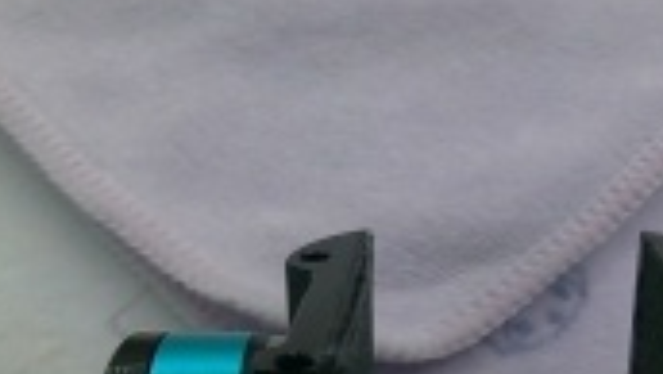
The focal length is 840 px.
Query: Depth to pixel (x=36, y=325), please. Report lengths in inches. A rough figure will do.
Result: Pixel (x=36, y=325) sits about 5 in away.
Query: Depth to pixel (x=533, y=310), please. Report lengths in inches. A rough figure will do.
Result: Pixel (x=533, y=310) sits about 5 in away.
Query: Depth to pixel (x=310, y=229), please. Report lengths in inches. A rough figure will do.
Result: Pixel (x=310, y=229) sits about 5 in away.
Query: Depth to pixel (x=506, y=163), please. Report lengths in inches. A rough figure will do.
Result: Pixel (x=506, y=163) sits about 6 in away.
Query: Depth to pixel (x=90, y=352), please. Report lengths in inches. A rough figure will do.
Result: Pixel (x=90, y=352) sits about 5 in away.
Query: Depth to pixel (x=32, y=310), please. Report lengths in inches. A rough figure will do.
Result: Pixel (x=32, y=310) sits about 6 in away.
